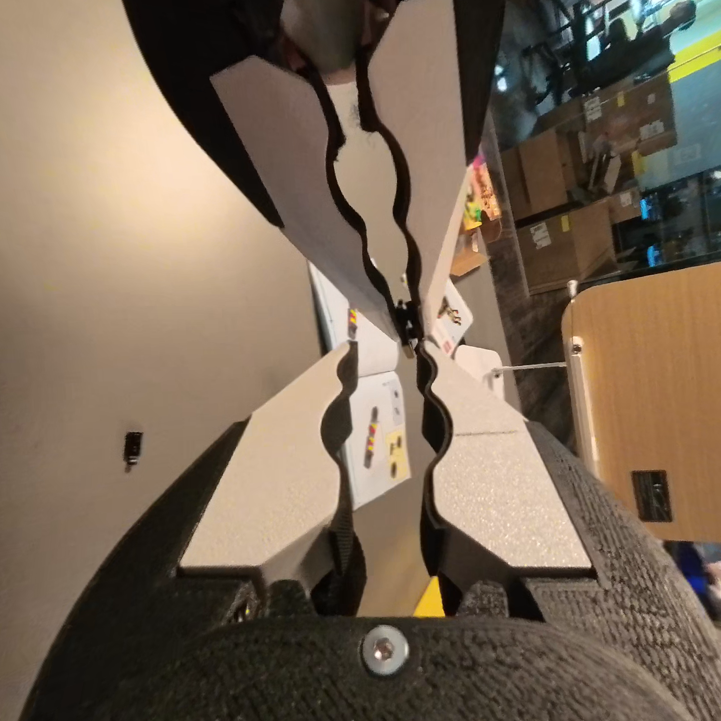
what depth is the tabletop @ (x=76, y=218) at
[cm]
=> 26.6 cm
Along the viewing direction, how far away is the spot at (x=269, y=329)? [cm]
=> 35.7 cm
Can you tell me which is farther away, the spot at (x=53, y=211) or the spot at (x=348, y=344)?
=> The spot at (x=53, y=211)
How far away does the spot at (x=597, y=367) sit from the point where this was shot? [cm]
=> 49.0 cm
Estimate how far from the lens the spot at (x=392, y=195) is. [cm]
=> 51.3 cm
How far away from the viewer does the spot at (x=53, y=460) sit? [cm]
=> 24.0 cm
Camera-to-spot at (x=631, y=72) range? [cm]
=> 306.3 cm
